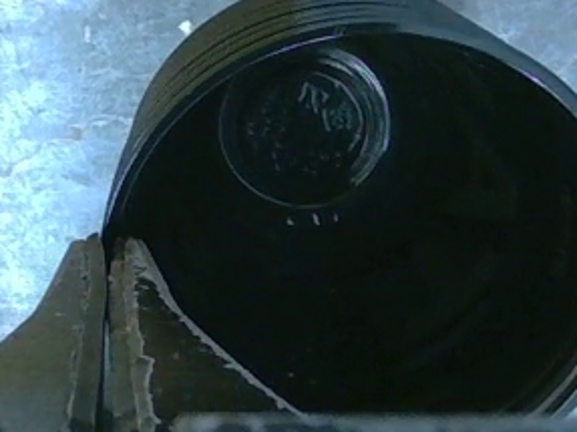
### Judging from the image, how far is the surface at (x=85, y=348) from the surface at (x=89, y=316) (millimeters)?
Approximately 11 millimeters.

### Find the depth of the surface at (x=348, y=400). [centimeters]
18.1 centimeters.

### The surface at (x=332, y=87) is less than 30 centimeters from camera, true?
Yep.

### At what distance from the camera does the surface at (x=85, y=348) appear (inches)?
3.7 inches, roughly.

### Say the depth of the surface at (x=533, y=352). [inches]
I'd estimate 6.9 inches.

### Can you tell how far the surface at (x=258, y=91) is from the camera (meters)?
Its depth is about 0.228 meters.

